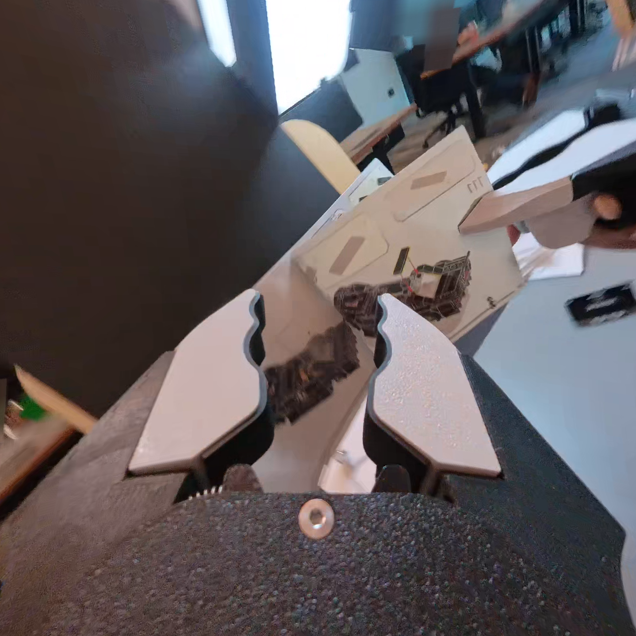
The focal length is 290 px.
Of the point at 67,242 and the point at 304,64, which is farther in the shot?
the point at 304,64

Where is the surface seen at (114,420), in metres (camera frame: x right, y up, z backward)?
(-0.047, -0.024, -0.070)

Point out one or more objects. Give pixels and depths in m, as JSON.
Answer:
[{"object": "printed instruction booklet", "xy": [407, 239], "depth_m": 0.194}]

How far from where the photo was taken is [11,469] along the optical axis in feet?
3.99

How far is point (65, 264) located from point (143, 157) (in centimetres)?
9.9

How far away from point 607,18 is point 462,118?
190.7 cm

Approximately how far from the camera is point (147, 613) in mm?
40

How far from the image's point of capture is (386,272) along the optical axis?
0.20 meters

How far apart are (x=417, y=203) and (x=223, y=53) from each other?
0.27 m

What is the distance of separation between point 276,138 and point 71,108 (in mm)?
158

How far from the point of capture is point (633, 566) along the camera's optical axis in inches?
8.54

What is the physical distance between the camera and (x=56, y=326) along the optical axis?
7.50 inches

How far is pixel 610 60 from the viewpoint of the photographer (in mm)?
2587

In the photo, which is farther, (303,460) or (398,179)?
(303,460)

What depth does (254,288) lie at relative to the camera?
0.24m

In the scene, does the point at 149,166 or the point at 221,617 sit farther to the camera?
the point at 149,166

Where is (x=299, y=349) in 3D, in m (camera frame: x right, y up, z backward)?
(-0.015, -0.026, -0.244)

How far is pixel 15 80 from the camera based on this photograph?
0.20 meters
